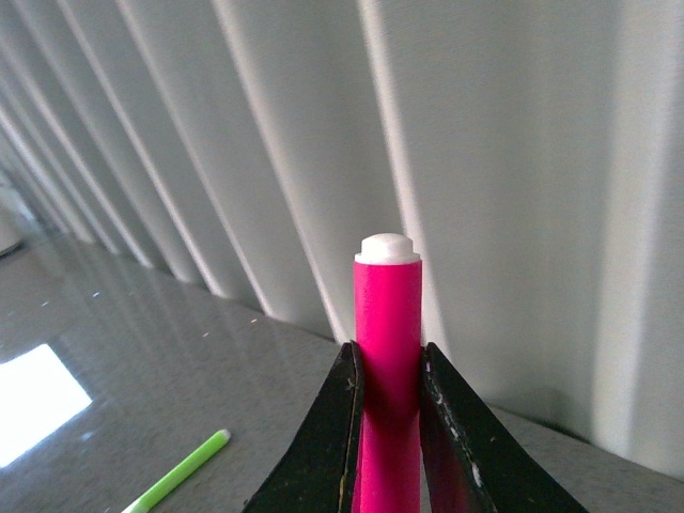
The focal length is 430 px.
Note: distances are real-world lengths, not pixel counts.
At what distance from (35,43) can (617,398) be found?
2.654ft

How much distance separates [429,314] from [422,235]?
0.263ft

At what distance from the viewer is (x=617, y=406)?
32.4 centimetres

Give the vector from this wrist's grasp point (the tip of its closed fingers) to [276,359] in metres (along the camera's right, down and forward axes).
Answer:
(-0.094, 0.104, 0.451)

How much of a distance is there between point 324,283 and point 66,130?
57.3cm

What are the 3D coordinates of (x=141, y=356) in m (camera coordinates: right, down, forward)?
(-0.296, 0.140, 0.624)

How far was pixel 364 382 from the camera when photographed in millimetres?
94

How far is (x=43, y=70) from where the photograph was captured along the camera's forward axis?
63.5 centimetres

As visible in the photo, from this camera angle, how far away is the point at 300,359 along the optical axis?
541 millimetres

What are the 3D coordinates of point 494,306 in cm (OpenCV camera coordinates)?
(13.4, 3.9, 37.6)

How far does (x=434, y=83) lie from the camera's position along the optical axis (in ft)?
0.924

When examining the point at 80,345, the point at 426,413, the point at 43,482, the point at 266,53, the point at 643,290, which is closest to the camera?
the point at 426,413

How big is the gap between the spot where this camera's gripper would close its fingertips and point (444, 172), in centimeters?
23.8

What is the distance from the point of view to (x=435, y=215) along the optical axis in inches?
12.91

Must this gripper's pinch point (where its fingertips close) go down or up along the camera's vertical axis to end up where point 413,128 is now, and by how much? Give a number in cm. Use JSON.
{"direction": "up", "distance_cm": 11.5}

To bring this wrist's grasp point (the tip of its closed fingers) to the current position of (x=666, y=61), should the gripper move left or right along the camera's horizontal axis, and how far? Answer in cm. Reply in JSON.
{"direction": "right", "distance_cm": 13.6}

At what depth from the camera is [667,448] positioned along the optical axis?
1.061 feet

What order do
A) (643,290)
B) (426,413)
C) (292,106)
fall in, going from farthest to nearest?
(292,106) → (643,290) → (426,413)

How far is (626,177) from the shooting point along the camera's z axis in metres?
0.227

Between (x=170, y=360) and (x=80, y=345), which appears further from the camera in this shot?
(x=80, y=345)

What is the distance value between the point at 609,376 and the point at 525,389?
0.121 m

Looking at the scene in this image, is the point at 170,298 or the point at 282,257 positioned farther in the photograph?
the point at 170,298

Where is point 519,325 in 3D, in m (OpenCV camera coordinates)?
(0.162, 0.058, 0.389)

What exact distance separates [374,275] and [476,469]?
0.041 m

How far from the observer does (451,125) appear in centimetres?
29.5

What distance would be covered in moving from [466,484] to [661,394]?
31.7 cm

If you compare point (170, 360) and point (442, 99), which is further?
point (170, 360)
